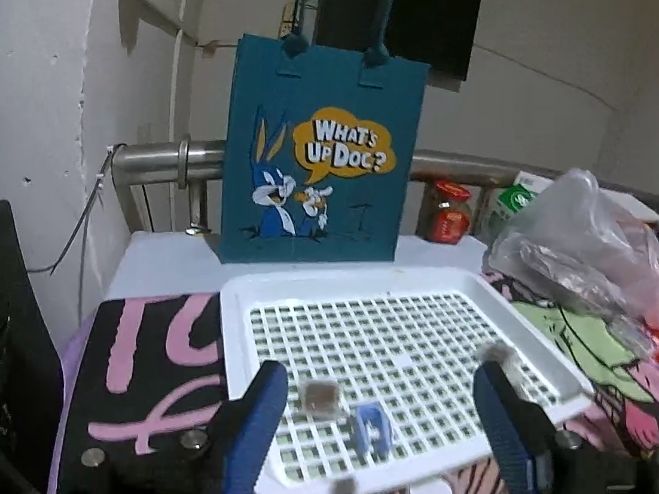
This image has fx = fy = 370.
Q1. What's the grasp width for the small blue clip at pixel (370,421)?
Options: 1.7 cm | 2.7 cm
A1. 2.7 cm

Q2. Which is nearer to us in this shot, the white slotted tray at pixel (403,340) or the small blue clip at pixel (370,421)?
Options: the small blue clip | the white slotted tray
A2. the small blue clip

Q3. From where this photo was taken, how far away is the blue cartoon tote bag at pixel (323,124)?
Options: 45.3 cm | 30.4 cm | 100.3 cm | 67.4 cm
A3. 45.3 cm

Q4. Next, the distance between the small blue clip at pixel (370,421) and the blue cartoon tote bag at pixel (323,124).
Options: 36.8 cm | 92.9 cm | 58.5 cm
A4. 36.8 cm

